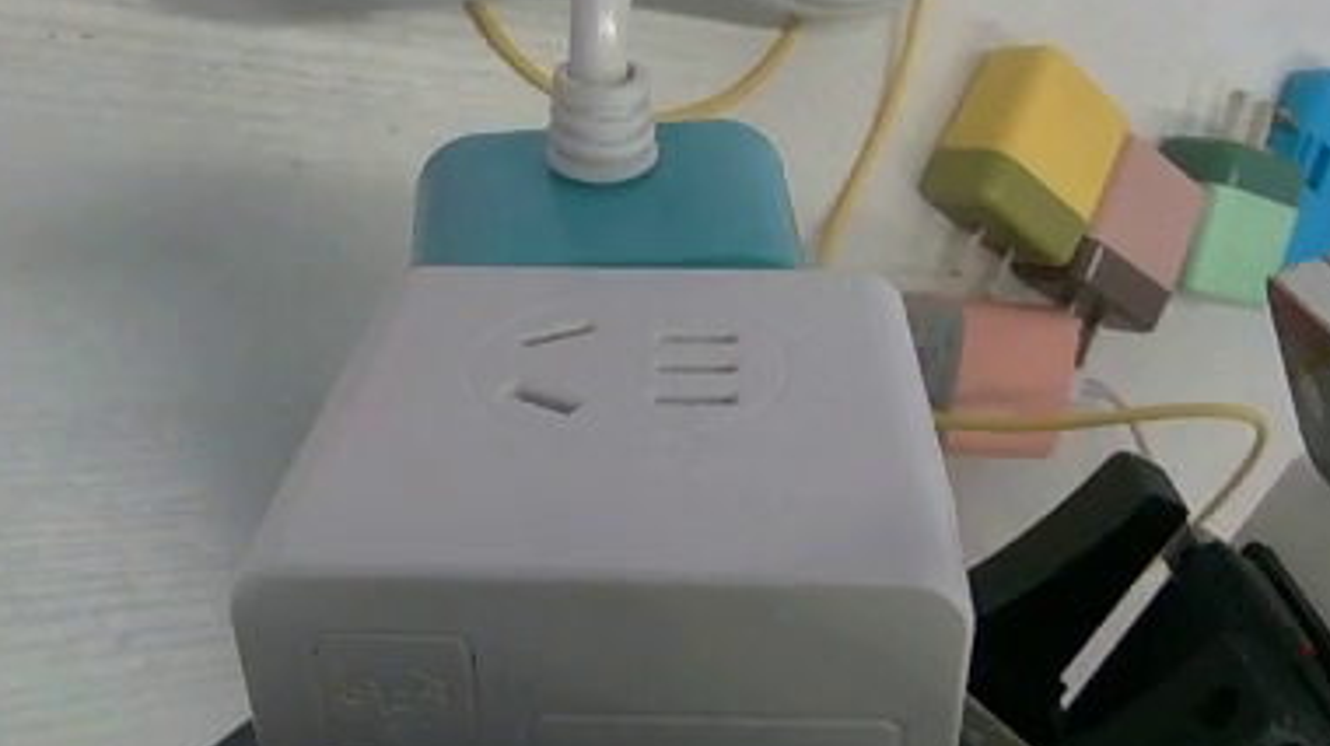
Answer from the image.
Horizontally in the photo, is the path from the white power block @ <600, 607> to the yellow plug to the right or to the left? right
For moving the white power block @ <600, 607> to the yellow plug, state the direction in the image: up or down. up
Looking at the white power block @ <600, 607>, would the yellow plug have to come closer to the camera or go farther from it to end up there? closer
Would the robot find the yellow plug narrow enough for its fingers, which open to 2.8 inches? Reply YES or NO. YES
